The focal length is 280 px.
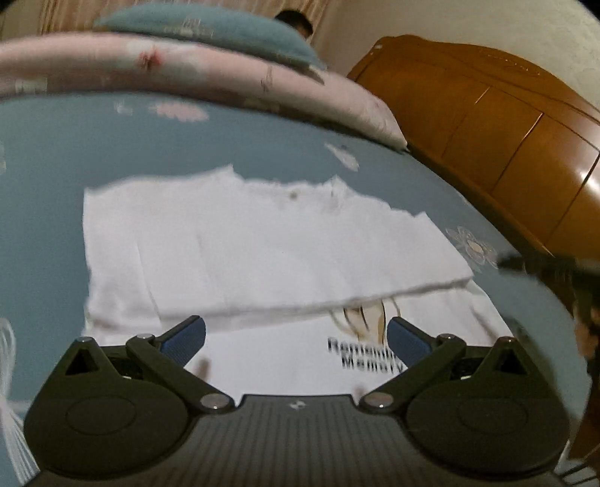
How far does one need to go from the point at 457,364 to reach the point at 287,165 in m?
0.424

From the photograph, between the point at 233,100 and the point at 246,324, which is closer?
the point at 246,324

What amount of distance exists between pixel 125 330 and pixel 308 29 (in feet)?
4.746

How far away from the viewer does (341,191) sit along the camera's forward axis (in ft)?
1.367

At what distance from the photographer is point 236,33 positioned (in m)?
0.595

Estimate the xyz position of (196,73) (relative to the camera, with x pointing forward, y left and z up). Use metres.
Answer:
(0.581, 0.258, 0.466)

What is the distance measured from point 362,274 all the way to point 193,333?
0.195m

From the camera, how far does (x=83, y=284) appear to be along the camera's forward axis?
6.32 inches

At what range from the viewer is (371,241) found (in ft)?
1.103

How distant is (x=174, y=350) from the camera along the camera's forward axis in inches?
4.08

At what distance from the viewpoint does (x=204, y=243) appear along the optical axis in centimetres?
23.6

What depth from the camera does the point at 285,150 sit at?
0.518 meters

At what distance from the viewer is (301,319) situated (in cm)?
21.5

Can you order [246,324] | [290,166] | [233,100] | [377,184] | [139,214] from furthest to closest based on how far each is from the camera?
[233,100], [377,184], [290,166], [139,214], [246,324]

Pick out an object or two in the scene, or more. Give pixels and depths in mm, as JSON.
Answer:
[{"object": "brown wooden headboard", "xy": [499, 124], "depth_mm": 708}, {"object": "white T-shirt", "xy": [263, 244], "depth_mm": 264}]

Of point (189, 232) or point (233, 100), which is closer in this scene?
point (189, 232)

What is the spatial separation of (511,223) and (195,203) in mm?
868

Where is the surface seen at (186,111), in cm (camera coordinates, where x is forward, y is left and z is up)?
(53.4, 24.4, 31.7)
